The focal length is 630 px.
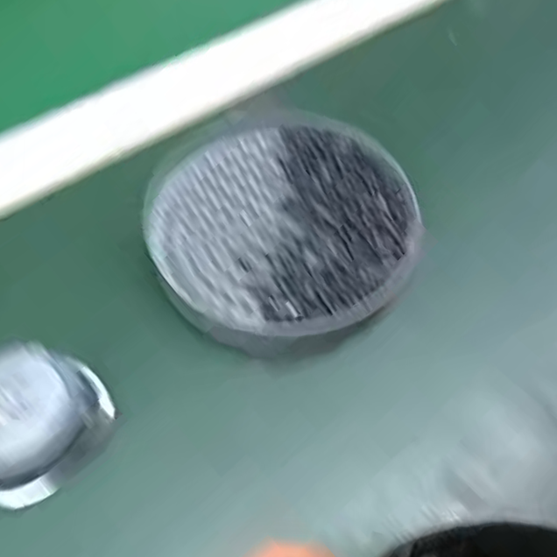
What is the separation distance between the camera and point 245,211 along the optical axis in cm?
27.8

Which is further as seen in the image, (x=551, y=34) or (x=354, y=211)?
(x=551, y=34)

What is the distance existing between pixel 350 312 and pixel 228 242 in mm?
62

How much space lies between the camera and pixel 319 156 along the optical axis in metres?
0.289

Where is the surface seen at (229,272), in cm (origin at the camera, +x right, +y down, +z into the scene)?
(-2.0, -0.2, 26.1)

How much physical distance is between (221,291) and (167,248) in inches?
1.25

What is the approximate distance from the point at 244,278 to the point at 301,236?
0.032 metres

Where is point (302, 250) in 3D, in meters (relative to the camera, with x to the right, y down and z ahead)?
(0.010, -0.012, 0.265)

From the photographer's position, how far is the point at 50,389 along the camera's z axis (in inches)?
8.50

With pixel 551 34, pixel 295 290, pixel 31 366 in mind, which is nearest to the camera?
pixel 31 366

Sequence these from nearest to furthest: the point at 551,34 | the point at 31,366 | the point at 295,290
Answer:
the point at 31,366, the point at 295,290, the point at 551,34

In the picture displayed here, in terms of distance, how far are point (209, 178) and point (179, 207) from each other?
2.2 centimetres

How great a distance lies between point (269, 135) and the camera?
0.299 m

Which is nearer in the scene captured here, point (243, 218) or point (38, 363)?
point (38, 363)

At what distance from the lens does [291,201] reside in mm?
279

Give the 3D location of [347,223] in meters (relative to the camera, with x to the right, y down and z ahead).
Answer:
(0.030, -0.024, 0.270)

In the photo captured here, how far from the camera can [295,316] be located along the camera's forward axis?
0.245 metres

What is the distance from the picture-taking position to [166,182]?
0.935ft

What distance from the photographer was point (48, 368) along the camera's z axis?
21.9 cm

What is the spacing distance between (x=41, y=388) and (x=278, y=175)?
138 mm

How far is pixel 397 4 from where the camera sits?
0.399 metres

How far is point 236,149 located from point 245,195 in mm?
29

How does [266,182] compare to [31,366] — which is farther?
[266,182]
